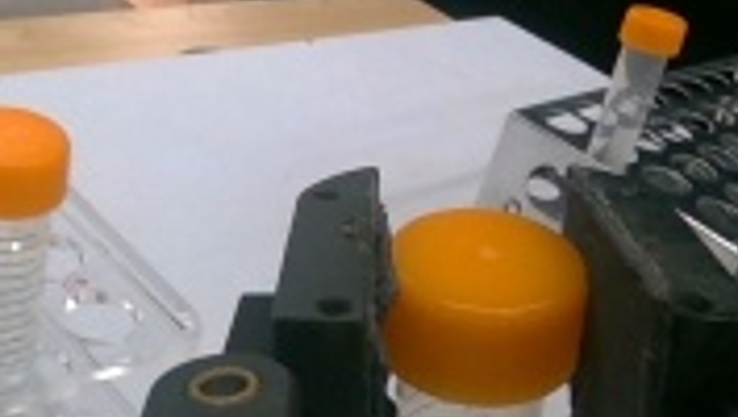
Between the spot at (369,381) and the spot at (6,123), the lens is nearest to the spot at (369,381).
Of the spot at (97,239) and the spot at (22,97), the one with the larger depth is the spot at (22,97).
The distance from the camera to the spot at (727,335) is 0.077 m.
